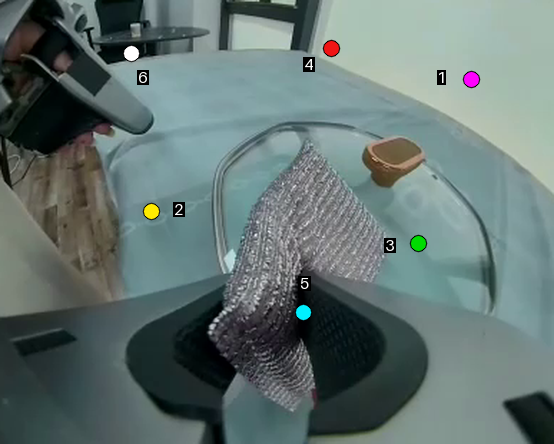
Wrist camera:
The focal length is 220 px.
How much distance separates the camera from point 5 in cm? Roughly 8.3 centimeters.
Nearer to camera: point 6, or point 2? The closer one is point 2.
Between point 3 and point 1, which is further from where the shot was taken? The farther one is point 1.
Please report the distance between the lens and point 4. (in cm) Around 92.4 centimeters.
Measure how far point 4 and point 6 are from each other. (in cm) Around 191.6 centimeters, point to point.
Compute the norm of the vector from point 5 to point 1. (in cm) I get 104.6 centimeters.
